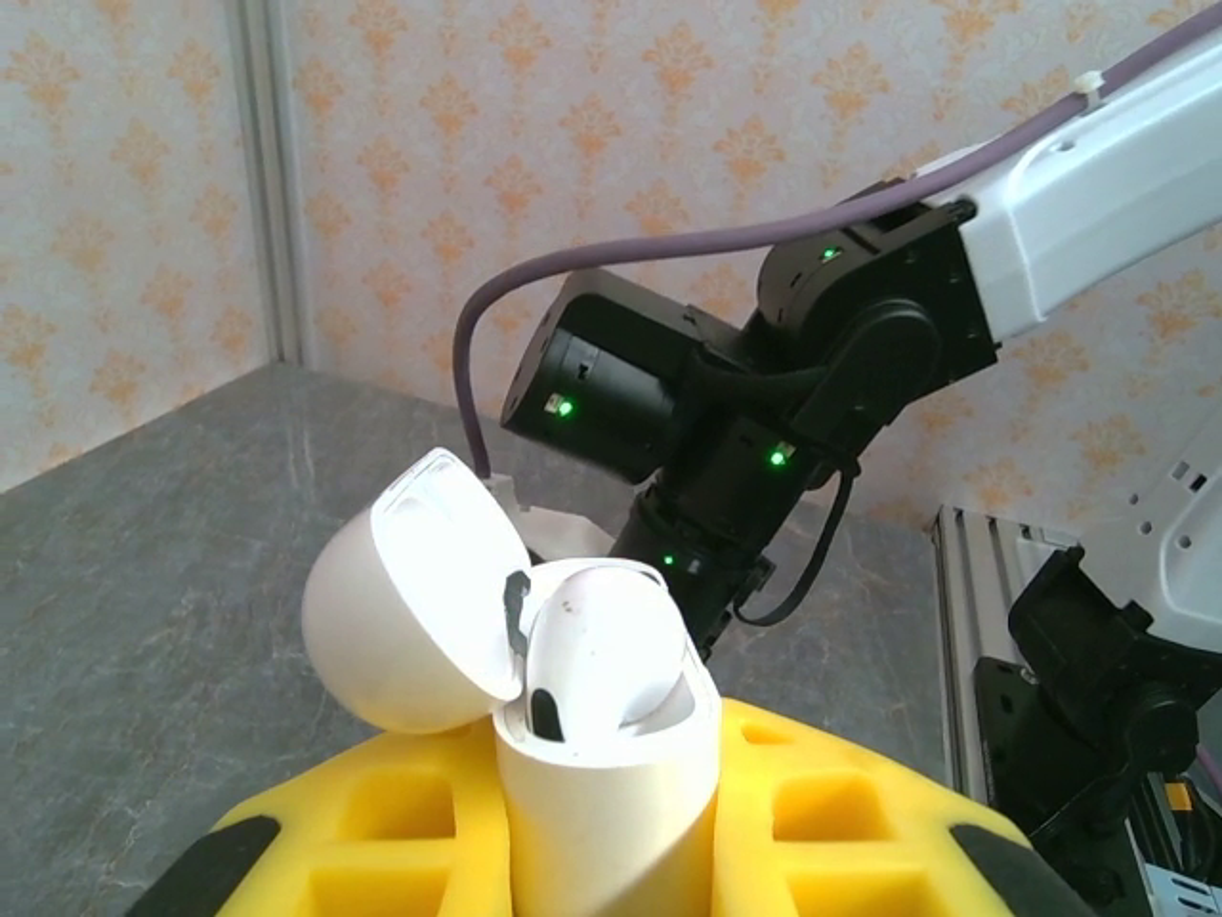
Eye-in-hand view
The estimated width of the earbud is 1.6 centimetres.
